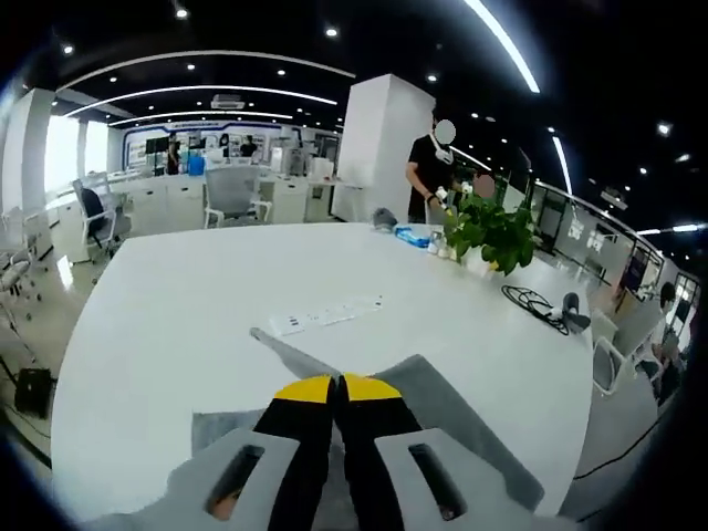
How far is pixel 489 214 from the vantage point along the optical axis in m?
0.74

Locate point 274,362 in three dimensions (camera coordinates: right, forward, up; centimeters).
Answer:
(-11.6, 33.3, -14.3)

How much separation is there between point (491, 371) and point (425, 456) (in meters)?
0.44

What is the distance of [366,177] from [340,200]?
28.14 inches

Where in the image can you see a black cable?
(537, 299)

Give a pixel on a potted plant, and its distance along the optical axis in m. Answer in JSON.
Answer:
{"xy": [492, 233], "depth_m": 0.724}

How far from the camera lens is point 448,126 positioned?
1.56m

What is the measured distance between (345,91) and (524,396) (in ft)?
19.74

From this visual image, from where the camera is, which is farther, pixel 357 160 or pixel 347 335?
pixel 357 160

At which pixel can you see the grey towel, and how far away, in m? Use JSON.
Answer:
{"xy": [443, 404], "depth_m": 0.297}

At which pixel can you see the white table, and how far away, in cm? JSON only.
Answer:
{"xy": [166, 332], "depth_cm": 31.6}

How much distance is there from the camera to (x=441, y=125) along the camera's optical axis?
5.159ft

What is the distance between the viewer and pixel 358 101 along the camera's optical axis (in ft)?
11.71

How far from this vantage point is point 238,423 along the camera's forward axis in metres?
0.22

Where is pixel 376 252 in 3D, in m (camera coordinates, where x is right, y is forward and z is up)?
(0.098, 0.846, 0.062)

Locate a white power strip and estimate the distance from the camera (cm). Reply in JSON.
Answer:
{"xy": [326, 315], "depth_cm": 46.7}

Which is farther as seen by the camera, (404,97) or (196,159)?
(404,97)

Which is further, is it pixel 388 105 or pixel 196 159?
pixel 388 105

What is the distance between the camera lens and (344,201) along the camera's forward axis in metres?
4.02

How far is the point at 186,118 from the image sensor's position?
4.03 meters

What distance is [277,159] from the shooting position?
3501 millimetres

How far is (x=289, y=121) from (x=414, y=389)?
6.66m
